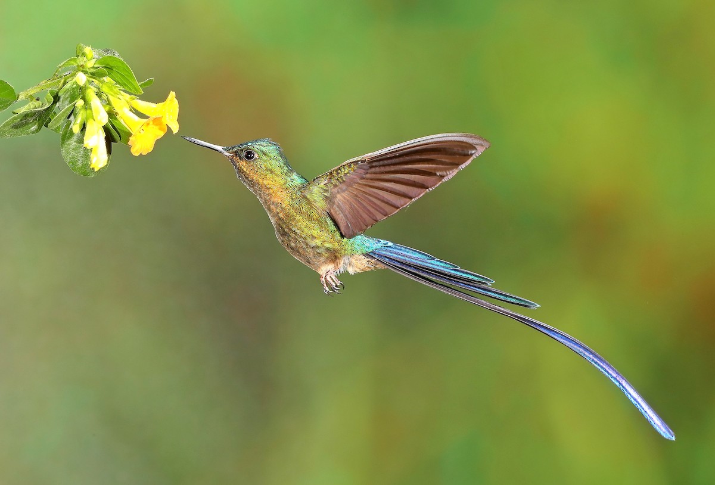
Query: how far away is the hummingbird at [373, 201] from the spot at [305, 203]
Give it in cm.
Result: 2.2 cm.
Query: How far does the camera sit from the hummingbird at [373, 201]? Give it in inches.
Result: 12.1 in.
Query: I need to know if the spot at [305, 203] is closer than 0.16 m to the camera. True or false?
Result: False.
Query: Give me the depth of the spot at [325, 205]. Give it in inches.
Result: 12.5 in.
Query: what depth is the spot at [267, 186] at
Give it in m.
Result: 0.306 m.
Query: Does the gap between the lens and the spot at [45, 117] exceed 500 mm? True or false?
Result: False.
